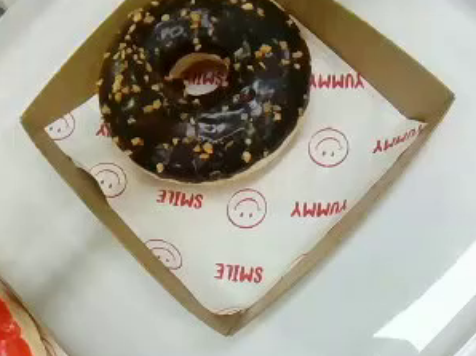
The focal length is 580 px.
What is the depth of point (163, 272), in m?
0.255
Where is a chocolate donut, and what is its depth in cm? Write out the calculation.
Location: (187, 138)
Opposite edges: (99, 81), (309, 81)
Span in pixels = 309 - 99 = 210 px
Physical span: about 9.3 cm
Depth = focal length * physical span / span in pixels = 580 * 9.3 / 210 = 25.7 cm
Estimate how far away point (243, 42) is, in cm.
23.7
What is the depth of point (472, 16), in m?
0.236
